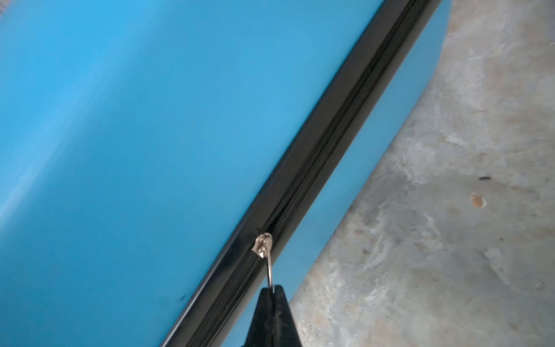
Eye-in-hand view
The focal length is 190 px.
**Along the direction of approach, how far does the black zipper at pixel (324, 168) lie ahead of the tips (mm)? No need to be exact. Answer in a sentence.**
The forward offset of the black zipper at pixel (324, 168) from the gripper's fingertips along the approach axis is 33 millimeters.

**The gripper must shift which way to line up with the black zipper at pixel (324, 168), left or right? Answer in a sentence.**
The black zipper at pixel (324, 168) is positioned to the gripper's right.

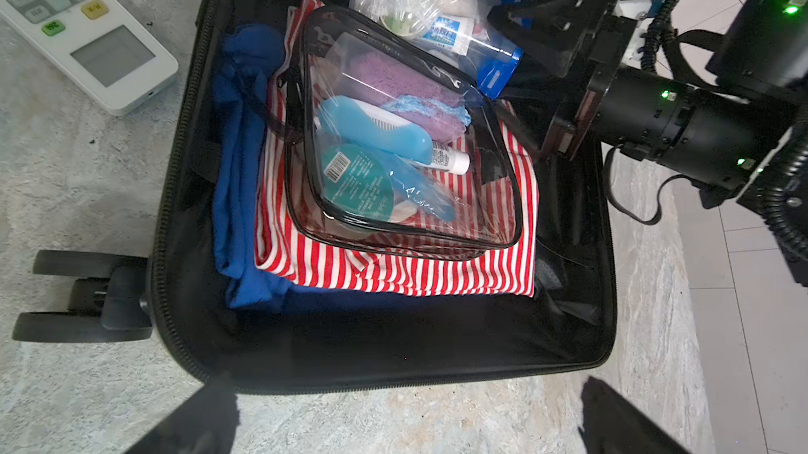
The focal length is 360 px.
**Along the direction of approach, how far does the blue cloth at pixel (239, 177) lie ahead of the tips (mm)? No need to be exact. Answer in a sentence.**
The forward offset of the blue cloth at pixel (239, 177) from the gripper's fingertips along the approach axis is 117 millimeters.

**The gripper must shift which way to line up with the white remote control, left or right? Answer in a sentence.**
The white remote control is positioned to the gripper's left.

